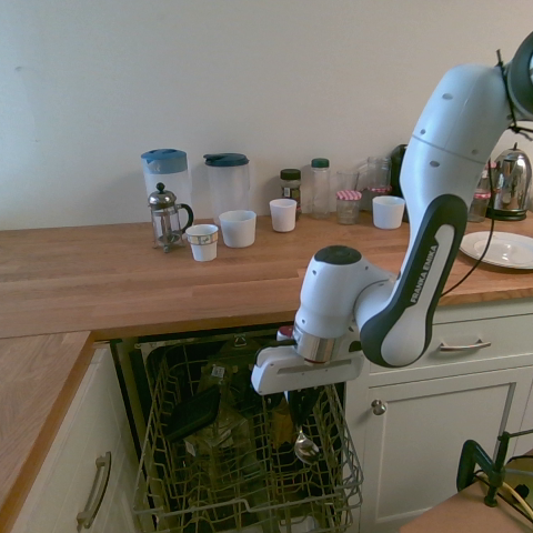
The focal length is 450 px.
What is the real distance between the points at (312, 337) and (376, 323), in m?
0.138
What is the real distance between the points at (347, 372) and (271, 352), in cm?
15.8
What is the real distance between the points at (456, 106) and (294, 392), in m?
0.513
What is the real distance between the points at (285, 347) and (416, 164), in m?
0.346
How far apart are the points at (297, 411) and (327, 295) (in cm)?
25.5
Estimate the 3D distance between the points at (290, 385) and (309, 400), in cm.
7.0
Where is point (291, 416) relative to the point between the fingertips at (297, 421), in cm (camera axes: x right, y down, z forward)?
-1.0, -1.1, -0.7
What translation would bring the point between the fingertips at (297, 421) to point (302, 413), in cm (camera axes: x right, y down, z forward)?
1.0, -1.9, -1.5
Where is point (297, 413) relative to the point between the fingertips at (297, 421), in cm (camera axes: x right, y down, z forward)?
0.1, -2.3, -2.7
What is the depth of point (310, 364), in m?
0.745
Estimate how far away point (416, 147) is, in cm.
58.3
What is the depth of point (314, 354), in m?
0.707
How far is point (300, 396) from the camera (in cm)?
77.9
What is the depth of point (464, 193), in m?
0.567
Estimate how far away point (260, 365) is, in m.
0.718
